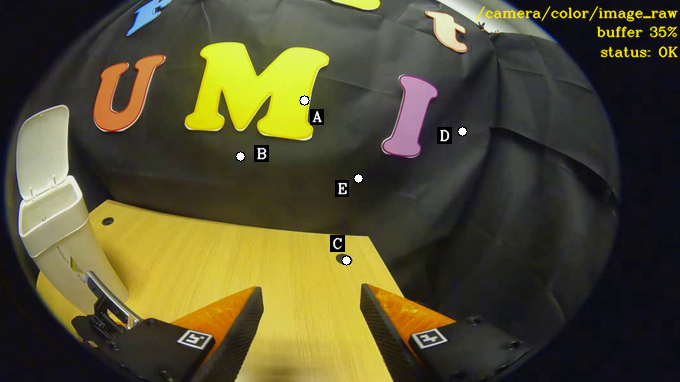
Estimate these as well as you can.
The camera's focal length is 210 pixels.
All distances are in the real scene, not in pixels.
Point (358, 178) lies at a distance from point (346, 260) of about 11.4 inches.
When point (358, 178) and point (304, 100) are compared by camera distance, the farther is point (358, 178).
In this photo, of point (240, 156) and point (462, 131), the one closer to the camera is point (240, 156).
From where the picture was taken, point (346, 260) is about 23.6 inches away.
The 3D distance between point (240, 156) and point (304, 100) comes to 9.5 inches.
